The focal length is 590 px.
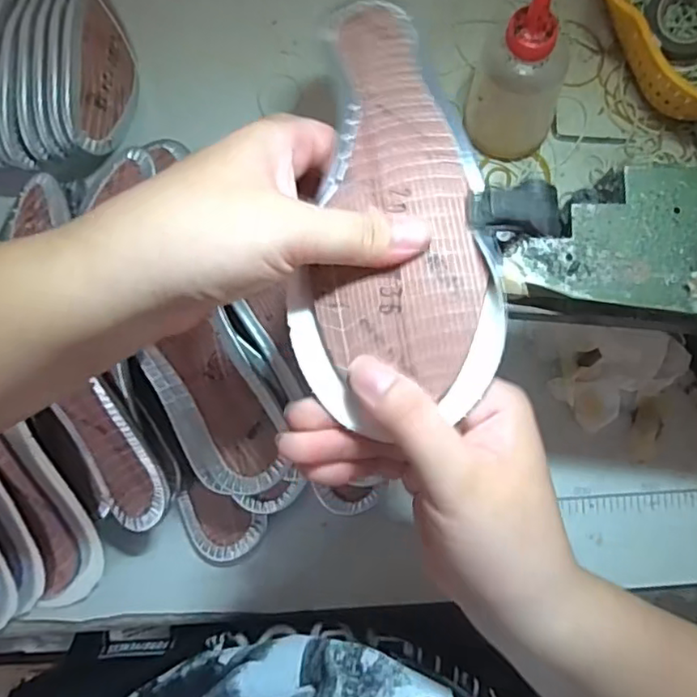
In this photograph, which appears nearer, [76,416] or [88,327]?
[88,327]

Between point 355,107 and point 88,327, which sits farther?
point 355,107

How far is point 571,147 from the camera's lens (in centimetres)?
42.8

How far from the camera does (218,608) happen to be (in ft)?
1.42

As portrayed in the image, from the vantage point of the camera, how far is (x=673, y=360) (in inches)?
15.86

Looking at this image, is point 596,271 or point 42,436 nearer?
point 596,271

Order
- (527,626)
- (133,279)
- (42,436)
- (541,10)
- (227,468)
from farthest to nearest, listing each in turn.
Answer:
(42,436)
(227,468)
(541,10)
(527,626)
(133,279)

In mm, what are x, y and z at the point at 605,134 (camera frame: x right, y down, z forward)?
(200, -166, 426)

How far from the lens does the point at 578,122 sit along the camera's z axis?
1.405 ft

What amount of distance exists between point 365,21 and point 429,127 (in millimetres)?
92

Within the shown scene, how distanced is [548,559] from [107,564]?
1.040 feet

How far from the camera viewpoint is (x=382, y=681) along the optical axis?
0.976 feet

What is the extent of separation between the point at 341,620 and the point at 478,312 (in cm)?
29.3

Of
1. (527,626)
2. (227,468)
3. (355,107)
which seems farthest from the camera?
(227,468)

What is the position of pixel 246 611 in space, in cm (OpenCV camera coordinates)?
(-6.4, 17.6, 43.2)

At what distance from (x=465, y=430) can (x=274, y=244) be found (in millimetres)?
108

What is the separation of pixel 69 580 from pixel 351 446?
260 millimetres

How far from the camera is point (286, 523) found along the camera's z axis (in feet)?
1.41

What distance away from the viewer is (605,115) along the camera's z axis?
1.404ft

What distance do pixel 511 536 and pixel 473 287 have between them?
97 mm

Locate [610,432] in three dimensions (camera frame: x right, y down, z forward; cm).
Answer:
(19.0, 6.0, 40.9)

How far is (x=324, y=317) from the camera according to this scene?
0.25 meters

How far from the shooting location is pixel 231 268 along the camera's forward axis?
0.675 feet
